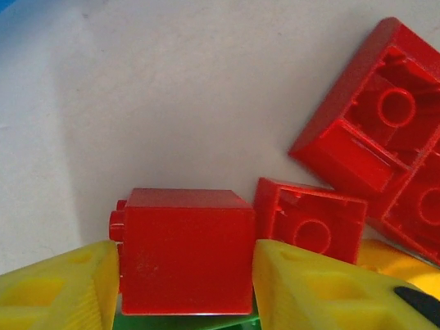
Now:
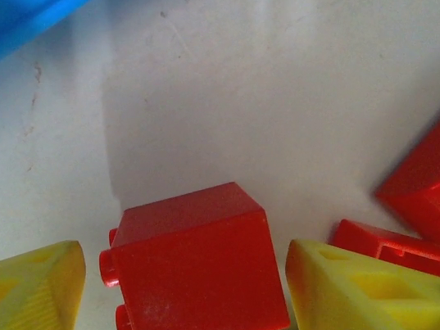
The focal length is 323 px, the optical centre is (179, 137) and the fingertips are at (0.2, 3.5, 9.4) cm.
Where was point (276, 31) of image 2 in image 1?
[185, 21]
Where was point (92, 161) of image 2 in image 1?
[44, 151]
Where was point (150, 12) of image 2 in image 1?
[74, 15]
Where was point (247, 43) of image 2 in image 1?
[161, 34]
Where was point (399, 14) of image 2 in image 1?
out of view
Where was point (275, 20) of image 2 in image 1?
[183, 11]
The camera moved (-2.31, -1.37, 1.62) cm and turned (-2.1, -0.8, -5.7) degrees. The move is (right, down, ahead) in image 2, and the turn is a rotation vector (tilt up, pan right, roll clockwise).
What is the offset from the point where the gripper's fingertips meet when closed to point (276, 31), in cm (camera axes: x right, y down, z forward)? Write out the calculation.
Match in image 1: (185, 21)
Lens distortion: small
With the camera's turn undone = (185, 21) rotated by (2.1, 0.8, 5.7) degrees = (202, 9)
Shift in x = 202 - 276 = -74 px
Pixels from centre = 202 - 179 = 23 px
Depth = (focal length * move right - pixels from centre * move ahead) / shift = (323 * (-2.31) - 23 * 1.62) / (-74) = (-746.13 - 37.26) / (-74) = -783.39 / (-74) = 10.6 cm
Right of the camera = (x - centre x) * depth / focal length = (276 - 179) * 10.6 / 323 = 3.2 cm
Down from the camera = (y - centre y) * depth / focal length = (31 - 137) * 10.6 / 323 = -3.5 cm
Offset = (right, down, depth) - fingertips = (3.2, -3.5, 10.6) - (0.2, 3.5, 9.4) = (3.0, -7.0, 1.2) cm
Between the fingers? no
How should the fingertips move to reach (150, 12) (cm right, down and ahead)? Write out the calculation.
Match in image 1: (74, 15)
Lens distortion: small
With the camera's turn undone = (74, 15) rotated by (2.1, 0.8, 5.7) degrees = (91, -8)
Shift in x = 91 - 150 = -59 px
Pixels from centre = 91 - 179 = -88 px
Depth = (focal length * move right - pixels from centre * move ahead) / shift = (323 * (-2.31) - (-88) * 1.62) / (-59) = (-746.13 - (-142.56)) / (-59) = -603.57 / (-59) = 10.2 cm
Right of the camera = (x - centre x) * depth / focal length = (150 - 179) * 10.2 / 323 = -0.9 cm
Down from the camera = (y - centre y) * depth / focal length = (12 - 137) * 10.2 / 323 = -3.9 cm
Offset = (right, down, depth) - fingertips = (-0.9, -3.9, 10.2) - (0.2, 3.5, 9.4) = (-1.1, -7.4, 0.8) cm
Between the fingers? no
